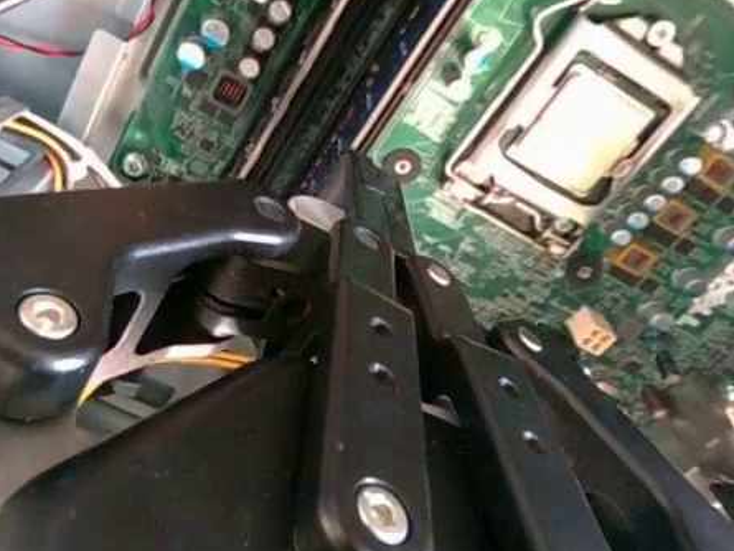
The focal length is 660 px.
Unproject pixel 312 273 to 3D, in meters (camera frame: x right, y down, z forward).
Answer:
(-0.010, -0.001, 0.118)

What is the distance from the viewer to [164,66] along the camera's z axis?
0.187 meters

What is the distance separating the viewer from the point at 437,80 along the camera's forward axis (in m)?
0.193

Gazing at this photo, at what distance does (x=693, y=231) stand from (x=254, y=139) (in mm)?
148

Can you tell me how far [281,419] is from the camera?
0.265 feet

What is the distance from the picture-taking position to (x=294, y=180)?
20.2cm

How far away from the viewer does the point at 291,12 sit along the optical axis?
0.170 metres

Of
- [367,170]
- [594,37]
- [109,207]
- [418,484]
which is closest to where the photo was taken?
[418,484]

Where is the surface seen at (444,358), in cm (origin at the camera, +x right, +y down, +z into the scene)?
(1.2, 1.3, 10.6)

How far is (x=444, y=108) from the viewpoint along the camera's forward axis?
0.198 meters

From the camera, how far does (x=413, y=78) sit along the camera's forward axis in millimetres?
187

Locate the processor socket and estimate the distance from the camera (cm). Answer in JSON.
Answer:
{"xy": [594, 129], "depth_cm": 19.8}

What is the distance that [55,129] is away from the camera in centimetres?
18.3

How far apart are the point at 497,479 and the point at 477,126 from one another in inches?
5.38

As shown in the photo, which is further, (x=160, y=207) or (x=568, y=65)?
(x=568, y=65)

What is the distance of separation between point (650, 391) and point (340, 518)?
8.96 inches

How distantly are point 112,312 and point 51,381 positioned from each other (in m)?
0.030

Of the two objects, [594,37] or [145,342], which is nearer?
[145,342]
